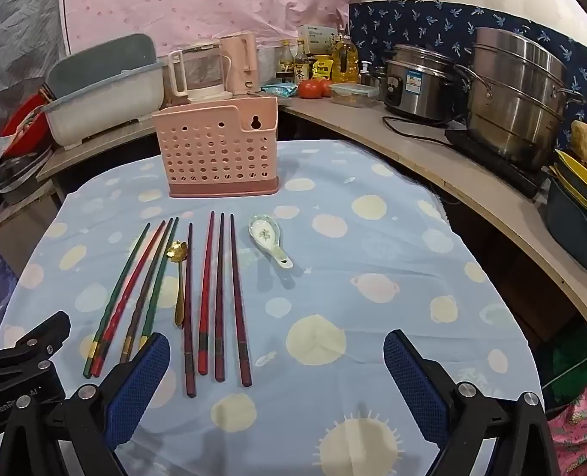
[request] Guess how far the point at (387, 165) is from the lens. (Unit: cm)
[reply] About 53.3 cm
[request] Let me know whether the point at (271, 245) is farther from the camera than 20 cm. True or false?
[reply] True
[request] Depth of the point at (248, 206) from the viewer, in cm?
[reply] About 38.6 cm
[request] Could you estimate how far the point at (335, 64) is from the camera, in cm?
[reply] About 91.6 cm
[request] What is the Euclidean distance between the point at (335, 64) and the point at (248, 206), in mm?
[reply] About 887 mm
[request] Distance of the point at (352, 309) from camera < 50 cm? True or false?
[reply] True
